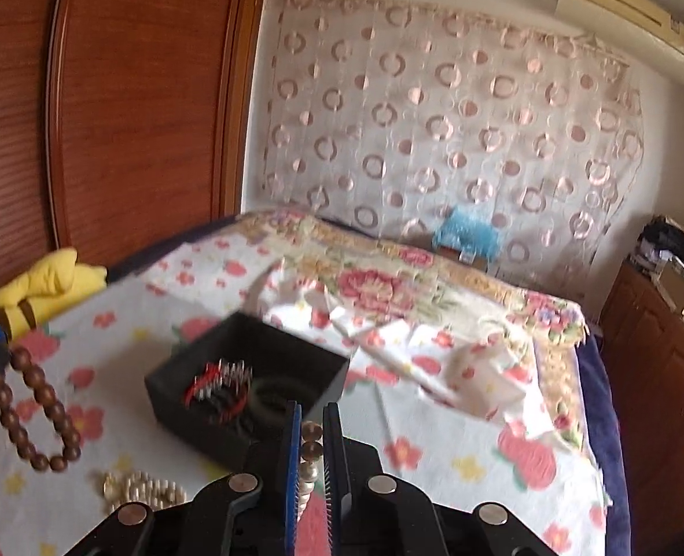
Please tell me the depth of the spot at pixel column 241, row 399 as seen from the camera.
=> 29.4 cm.
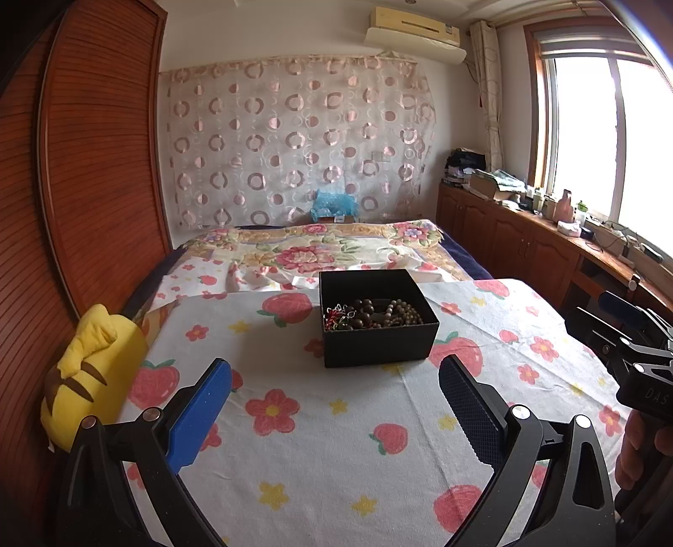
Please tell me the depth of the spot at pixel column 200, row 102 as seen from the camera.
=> 146.8 cm.
